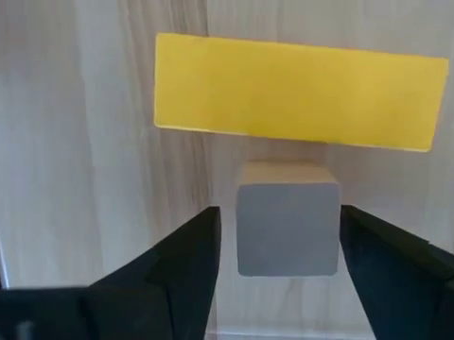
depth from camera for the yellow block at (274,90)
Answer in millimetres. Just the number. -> 89
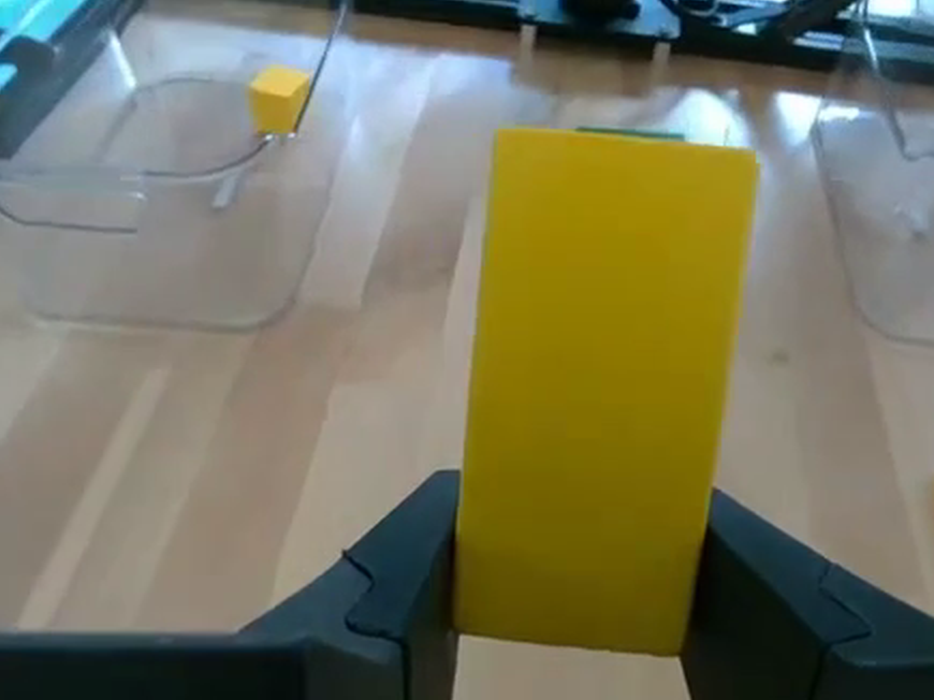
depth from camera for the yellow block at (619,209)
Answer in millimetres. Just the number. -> 78
